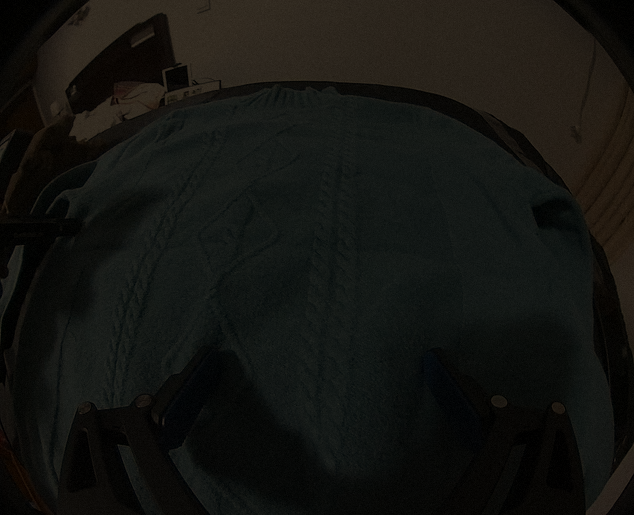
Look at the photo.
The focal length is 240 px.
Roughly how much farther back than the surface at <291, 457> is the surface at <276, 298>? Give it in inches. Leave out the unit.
1.4

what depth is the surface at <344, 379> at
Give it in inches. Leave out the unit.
4.0

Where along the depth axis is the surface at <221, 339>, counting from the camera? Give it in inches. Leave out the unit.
4.3

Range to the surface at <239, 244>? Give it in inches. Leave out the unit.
5.3

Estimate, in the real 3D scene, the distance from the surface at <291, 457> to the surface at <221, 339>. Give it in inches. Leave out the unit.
2.5

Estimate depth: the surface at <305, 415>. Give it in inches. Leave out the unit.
3.7

